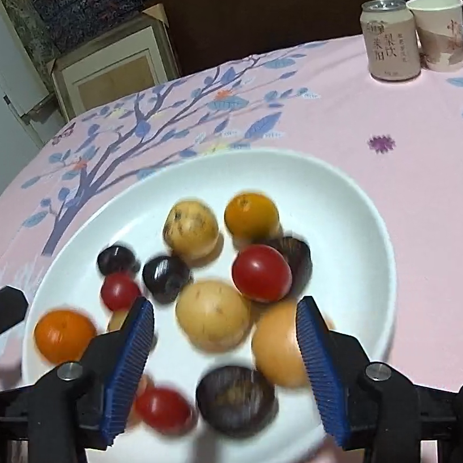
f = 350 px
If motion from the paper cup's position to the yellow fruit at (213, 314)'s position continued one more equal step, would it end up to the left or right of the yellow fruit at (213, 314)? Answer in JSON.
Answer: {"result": "left"}
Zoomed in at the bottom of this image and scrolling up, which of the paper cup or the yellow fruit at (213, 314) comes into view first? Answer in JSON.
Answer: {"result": "the yellow fruit"}
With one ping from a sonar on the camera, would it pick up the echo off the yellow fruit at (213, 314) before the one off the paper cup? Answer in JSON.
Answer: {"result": "yes"}
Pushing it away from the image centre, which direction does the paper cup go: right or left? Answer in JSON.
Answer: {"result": "right"}
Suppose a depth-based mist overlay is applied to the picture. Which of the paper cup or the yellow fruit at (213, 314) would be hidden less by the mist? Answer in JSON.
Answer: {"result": "the yellow fruit"}
